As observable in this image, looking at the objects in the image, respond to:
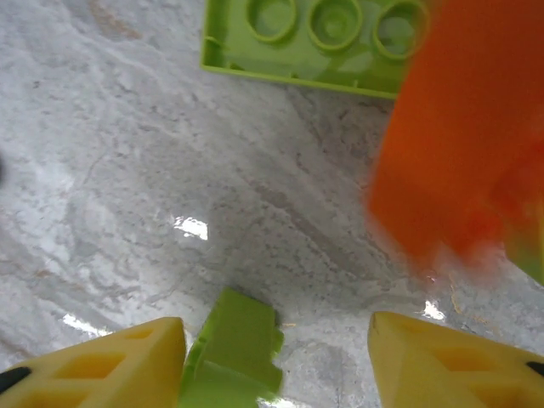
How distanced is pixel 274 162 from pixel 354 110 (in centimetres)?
2.8

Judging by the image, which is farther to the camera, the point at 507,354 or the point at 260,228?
the point at 260,228

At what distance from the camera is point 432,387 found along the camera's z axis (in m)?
0.06

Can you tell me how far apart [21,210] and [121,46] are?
0.07 m

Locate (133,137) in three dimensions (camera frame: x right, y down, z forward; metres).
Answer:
(-0.045, -0.022, 0.107)

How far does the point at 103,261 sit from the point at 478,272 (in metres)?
0.13

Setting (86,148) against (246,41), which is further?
(86,148)

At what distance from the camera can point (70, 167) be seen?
11.4cm

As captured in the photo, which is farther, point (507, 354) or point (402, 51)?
point (402, 51)

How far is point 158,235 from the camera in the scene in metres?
0.11

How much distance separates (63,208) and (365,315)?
112 millimetres

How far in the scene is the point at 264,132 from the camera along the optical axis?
0.10 metres

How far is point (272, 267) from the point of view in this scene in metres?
0.11

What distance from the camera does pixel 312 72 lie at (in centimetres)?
9.2

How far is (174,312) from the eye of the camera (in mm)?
121

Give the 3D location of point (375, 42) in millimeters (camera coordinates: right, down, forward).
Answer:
(26, -41, 84)

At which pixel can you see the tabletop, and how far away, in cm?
(127, 170), 11.0 cm

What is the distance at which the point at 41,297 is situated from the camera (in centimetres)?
13.0
